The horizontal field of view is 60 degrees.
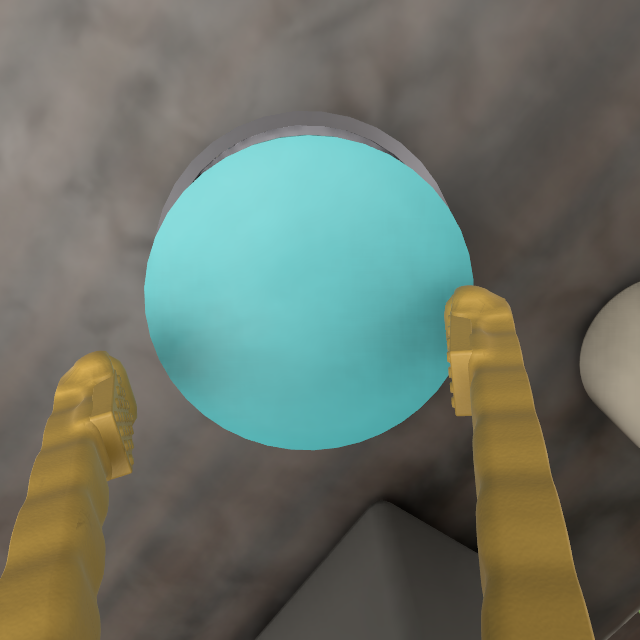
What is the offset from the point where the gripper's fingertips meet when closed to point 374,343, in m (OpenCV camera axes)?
(0.028, -0.003, 0.015)

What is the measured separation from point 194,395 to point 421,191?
4.04 inches

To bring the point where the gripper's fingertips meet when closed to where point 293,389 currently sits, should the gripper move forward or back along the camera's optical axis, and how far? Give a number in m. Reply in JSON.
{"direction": "forward", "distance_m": 0.020}

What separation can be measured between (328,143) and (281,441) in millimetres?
104

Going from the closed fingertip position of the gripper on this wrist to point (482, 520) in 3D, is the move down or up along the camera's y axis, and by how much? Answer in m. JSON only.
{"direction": "down", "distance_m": 0.019}

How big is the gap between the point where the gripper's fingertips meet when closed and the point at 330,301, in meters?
0.023

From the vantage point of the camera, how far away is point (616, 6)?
20.5 cm

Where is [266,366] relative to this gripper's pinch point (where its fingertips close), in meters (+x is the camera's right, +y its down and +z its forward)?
(-0.008, 0.005, 0.016)

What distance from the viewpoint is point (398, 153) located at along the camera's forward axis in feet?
0.702

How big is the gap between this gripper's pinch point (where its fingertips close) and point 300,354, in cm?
1.6

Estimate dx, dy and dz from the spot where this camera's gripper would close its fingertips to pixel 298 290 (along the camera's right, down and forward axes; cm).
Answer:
(0.3, -2.0, 0.8)

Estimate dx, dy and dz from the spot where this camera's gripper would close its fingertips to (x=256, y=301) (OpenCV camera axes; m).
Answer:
(-0.011, -0.017, 0.008)

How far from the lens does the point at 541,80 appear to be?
21.3 centimetres

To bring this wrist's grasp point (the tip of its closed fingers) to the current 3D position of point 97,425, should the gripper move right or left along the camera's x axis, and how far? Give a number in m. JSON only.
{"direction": "left", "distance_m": 0.044}

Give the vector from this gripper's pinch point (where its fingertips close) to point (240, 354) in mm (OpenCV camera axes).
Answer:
(-17, 1, 14)

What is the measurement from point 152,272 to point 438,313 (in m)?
0.095

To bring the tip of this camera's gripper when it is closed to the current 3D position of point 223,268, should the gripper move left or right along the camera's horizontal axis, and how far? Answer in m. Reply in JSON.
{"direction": "left", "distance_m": 0.021}

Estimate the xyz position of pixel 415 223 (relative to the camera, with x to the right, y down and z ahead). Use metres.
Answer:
(0.030, -0.030, 0.175)

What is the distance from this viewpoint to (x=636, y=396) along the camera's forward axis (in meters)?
0.205

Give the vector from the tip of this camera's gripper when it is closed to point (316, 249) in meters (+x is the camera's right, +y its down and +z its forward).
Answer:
(0.009, -0.033, 0.004)
